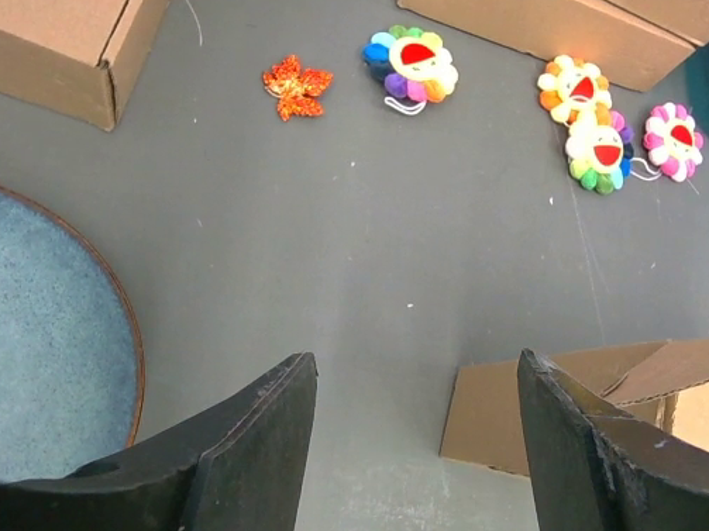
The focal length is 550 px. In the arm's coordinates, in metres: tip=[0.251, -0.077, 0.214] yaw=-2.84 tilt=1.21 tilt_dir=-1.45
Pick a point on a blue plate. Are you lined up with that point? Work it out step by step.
Blue plate: pixel (48, 365)
Going straight down, the gripper lands at: (278, 419)
Gap right in the image ≈ -0.119 m
Gap up in the image ≈ 0.021 m
Image right, in the arm's axes = (cos(yaw), sin(yaw)) = (cos(-2.84), sin(-2.84)) = (-0.955, -0.297)
Image up, in the arm's axes = (-sin(yaw), cos(yaw)) = (0.297, -0.955)
Move = gap right × image right + gap up × image up = -0.119 × (-0.955, -0.297) + 0.021 × (0.297, -0.955) = (0.120, 0.015) m
Goal = tip + move = (0.251, -0.077) + (0.120, 0.015) = (0.371, -0.062) m
Length of the move = √(0.120² + 0.015²) = 0.121 m
Lined up (within 0.02 m)? 0.121 ≥ 0.02, so no
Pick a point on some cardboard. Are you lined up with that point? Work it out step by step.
Cardboard: pixel (52, 33)
Going straight down, the gripper lands at: (278, 419)
Gap right in the image ≈ -0.134 m
Gap up in the image ≈ 0.175 m
Image right, in the arm's axes = (cos(yaw), sin(yaw)) = (cos(-2.84), sin(-2.84)) = (-0.955, -0.297)
Image up, in the arm's axes = (-sin(yaw), cos(yaw)) = (0.297, -0.955)
Move = gap right × image right + gap up × image up = -0.134 × (-0.955, -0.297) + 0.175 × (0.297, -0.955) = (0.180, -0.127) m
Goal = tip + move = (0.251, -0.077) + (0.180, -0.127) = (0.431, -0.204) m
Length of the move = √(0.180² + (-0.127)²) = 0.220 m
Lined up (within 0.02 m)? 0.220 ≥ 0.02, so no
